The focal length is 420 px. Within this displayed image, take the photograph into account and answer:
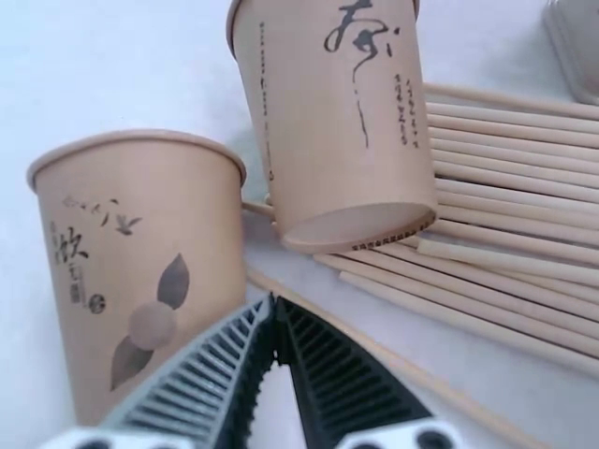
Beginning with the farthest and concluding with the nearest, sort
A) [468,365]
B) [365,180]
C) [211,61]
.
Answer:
[211,61]
[468,365]
[365,180]

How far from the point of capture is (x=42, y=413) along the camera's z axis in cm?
16.2

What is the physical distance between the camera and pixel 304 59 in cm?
12.0

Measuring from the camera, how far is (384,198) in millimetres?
114

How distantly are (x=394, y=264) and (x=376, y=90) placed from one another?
0.217 ft

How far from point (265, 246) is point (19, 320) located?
10.6 cm

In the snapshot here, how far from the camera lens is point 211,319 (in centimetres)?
13.1

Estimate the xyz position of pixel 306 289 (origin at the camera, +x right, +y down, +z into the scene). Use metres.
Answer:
(0.007, 0.026, 0.159)

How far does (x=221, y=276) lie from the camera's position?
13.6 centimetres

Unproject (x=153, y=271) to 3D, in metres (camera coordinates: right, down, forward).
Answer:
(-0.040, 0.015, 0.125)

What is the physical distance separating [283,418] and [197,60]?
0.507 feet

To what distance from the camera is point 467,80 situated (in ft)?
0.59

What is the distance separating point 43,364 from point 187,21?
0.16 meters

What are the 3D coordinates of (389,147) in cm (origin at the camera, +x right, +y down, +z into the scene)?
(2.8, -2.0, 11.7)

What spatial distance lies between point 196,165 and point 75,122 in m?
0.10

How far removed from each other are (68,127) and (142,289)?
113mm

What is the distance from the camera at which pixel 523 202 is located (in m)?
0.16

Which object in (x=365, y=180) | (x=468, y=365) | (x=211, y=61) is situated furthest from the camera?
(x=211, y=61)

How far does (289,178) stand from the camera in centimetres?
12.2

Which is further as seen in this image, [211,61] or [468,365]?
[211,61]

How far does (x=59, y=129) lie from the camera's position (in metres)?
0.20

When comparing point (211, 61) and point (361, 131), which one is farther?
point (211, 61)

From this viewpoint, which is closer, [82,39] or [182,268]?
[182,268]
